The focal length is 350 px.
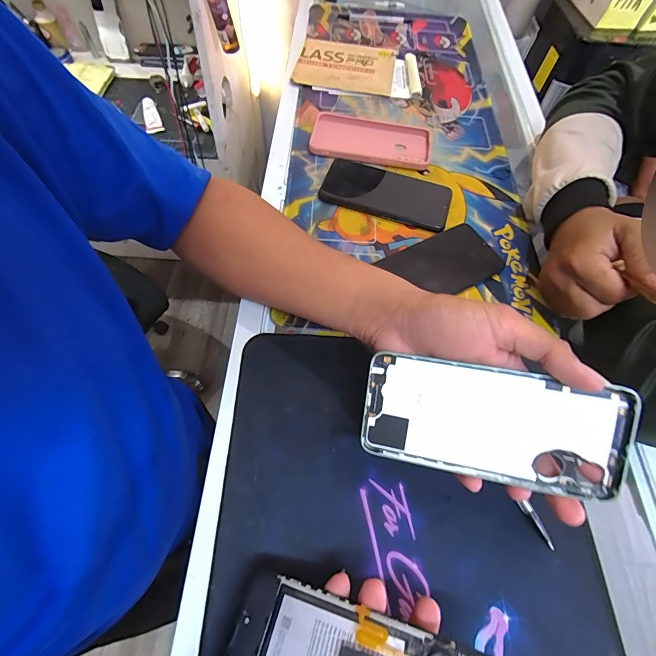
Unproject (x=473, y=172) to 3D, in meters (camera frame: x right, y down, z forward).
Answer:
(0.195, -0.209, 0.465)

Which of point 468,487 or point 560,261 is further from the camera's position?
point 560,261

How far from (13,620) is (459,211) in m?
0.517

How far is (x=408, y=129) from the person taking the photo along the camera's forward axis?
0.485 m

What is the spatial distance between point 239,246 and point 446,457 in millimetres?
236

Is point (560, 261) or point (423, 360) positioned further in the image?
point (560, 261)

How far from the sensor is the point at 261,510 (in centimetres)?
27.4

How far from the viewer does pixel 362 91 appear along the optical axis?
0.519 metres

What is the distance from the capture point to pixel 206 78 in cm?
72.1

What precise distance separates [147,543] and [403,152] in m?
0.531

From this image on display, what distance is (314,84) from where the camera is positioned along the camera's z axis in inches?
20.62

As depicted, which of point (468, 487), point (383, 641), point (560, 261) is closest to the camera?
point (383, 641)

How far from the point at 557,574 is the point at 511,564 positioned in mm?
33

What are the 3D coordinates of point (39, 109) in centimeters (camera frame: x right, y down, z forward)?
(-16.5, -12.5, 19.8)

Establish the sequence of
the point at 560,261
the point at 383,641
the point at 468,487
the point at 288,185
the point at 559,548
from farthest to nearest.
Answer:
1. the point at 288,185
2. the point at 560,261
3. the point at 559,548
4. the point at 468,487
5. the point at 383,641

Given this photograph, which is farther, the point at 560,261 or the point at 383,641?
the point at 560,261

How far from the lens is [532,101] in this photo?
1.837 ft

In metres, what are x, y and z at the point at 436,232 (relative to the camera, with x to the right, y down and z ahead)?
(0.128, -0.113, 0.409)

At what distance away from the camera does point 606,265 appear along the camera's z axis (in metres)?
0.299

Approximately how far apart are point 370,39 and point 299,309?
0.573m

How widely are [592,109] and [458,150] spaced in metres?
0.148

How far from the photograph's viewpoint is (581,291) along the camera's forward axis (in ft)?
1.031

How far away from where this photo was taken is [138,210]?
264 millimetres
